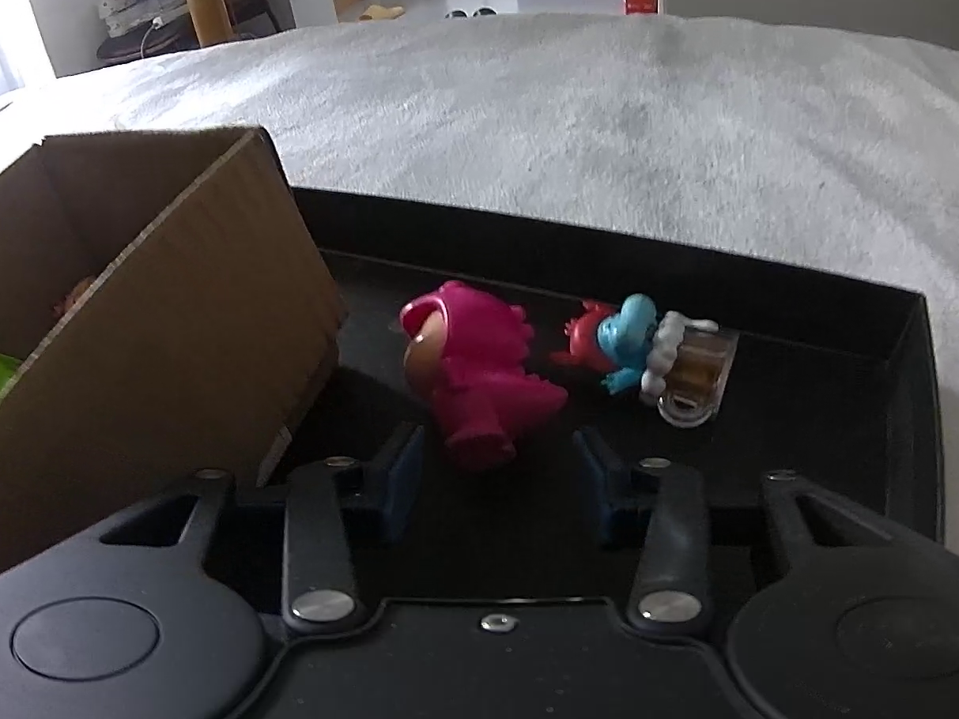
### To get the black tray at (831, 397) more centred, should the arm rotate the camera a bit right? Return JSON.
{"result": "yes"}

### If the camera pans right, does the black tray at (831, 397) leave the frame later or earlier than whatever is at the centre right now? Return JSON.
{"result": "later"}

### Which half of the photo should I crop off to keep the part of the box at (198, 347), right or left? Return JSON.
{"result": "right"}

